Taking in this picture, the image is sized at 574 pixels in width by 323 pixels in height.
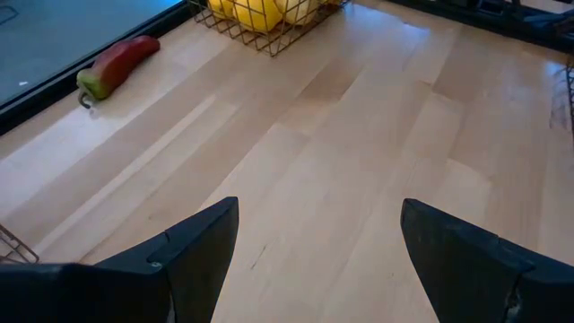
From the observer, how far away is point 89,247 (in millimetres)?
246

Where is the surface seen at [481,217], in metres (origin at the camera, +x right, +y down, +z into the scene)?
(0.183, 0.051, 0.276)

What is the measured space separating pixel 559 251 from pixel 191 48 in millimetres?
481

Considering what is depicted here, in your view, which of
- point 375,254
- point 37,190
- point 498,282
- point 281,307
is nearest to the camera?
point 498,282

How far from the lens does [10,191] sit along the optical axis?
273 mm

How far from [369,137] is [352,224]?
0.110 m

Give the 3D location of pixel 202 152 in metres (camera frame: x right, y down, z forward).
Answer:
(-0.093, -0.012, 0.308)

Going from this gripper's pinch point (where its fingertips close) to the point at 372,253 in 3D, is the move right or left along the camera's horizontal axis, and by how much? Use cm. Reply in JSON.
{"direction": "right", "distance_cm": 6.2}

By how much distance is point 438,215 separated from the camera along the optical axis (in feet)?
0.290

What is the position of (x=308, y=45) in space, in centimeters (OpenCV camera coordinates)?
(2.8, -17.6, 42.9)

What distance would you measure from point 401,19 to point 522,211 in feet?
1.161

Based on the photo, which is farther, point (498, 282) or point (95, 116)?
point (95, 116)

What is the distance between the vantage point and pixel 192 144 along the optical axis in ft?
1.033

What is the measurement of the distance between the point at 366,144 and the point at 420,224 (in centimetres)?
23.9

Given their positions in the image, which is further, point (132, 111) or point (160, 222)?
point (132, 111)

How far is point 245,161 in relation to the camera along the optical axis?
0.999ft

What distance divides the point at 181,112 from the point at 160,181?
95 millimetres

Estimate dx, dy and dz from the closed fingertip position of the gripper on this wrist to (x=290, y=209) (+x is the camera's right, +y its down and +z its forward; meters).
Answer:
(-0.010, 0.023, 0.164)

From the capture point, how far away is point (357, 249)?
0.254m

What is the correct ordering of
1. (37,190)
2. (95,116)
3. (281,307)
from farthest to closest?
1. (95,116)
2. (37,190)
3. (281,307)

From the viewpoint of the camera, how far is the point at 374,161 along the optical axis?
310 millimetres

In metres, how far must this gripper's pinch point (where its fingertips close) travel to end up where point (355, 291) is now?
0.156

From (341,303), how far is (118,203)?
0.716ft

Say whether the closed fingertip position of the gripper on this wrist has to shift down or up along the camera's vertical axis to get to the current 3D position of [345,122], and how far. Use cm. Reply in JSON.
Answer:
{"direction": "up", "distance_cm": 6.8}

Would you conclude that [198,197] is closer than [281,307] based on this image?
No

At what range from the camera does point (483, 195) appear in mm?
291

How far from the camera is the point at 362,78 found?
389 millimetres
